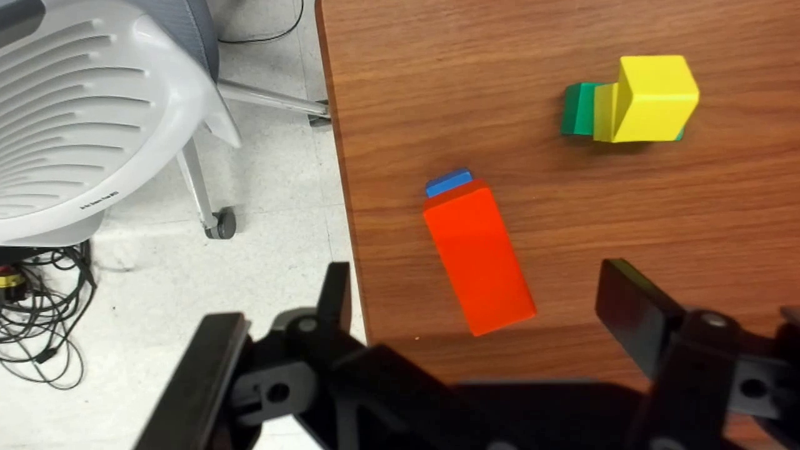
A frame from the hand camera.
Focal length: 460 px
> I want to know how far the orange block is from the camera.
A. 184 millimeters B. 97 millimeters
A.
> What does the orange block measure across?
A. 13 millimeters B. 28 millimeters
B.
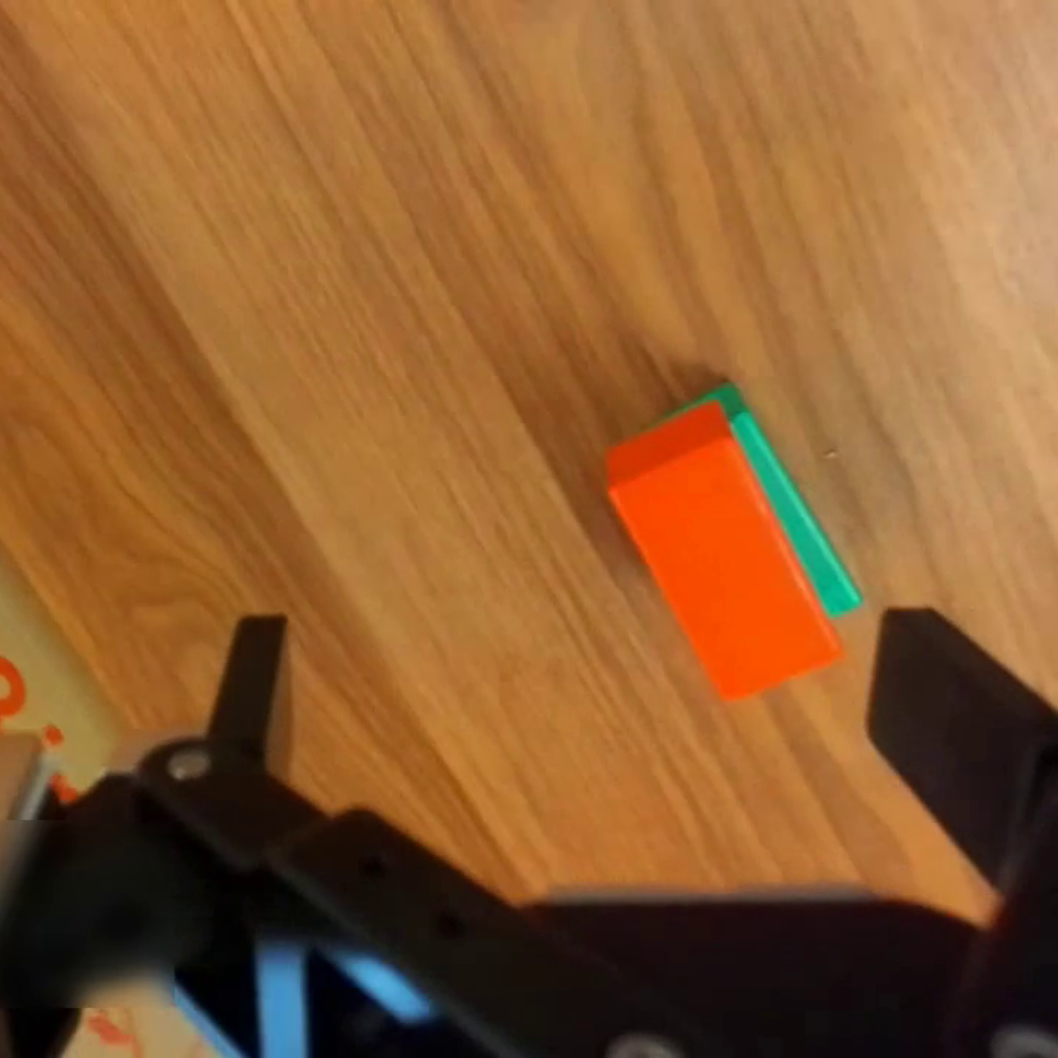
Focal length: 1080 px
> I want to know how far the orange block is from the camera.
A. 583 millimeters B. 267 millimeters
B.
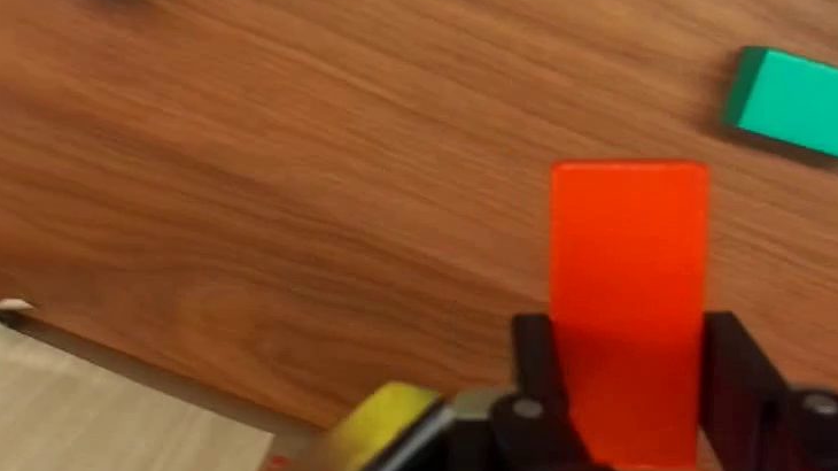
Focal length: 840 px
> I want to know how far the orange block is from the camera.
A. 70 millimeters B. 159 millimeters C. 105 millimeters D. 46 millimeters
B.
